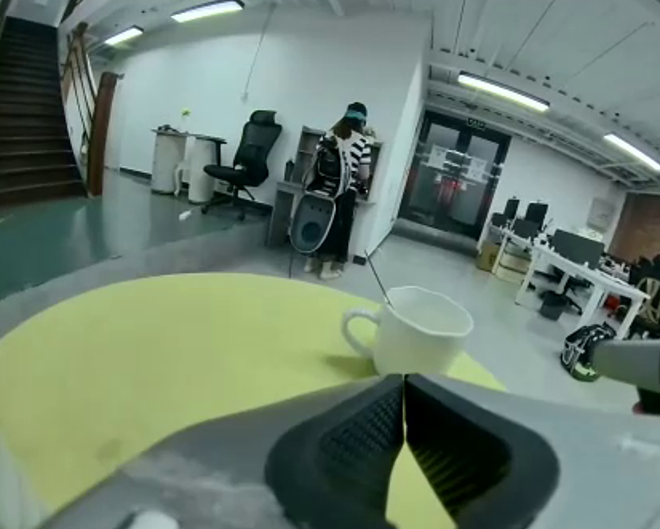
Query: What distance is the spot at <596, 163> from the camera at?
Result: 7.5 feet
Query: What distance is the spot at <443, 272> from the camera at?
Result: 9.1 feet
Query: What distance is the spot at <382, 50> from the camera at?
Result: 6.2 feet
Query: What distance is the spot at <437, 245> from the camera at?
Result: 13.1 feet
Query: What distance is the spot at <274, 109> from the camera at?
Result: 8.0 feet
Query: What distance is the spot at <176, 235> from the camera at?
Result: 5.4 feet
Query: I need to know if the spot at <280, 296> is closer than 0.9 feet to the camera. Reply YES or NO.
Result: NO
